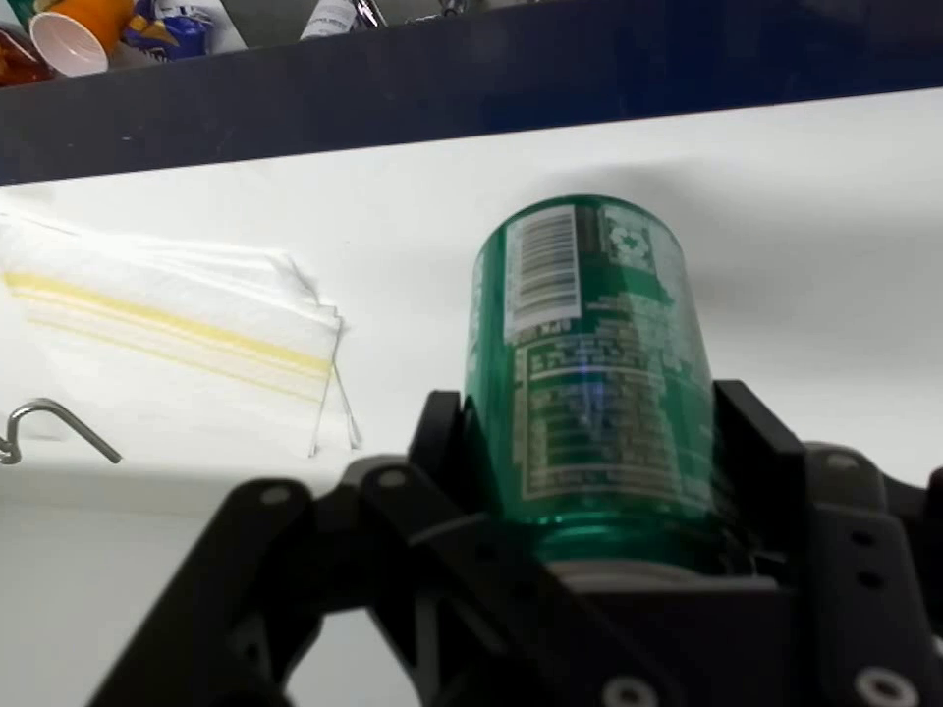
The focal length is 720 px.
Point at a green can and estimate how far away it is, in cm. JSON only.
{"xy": [589, 404], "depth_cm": 13.0}
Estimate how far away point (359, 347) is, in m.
0.307
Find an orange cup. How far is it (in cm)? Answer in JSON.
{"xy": [75, 30], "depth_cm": 87.7}
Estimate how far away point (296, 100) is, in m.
0.247
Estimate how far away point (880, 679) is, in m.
0.071
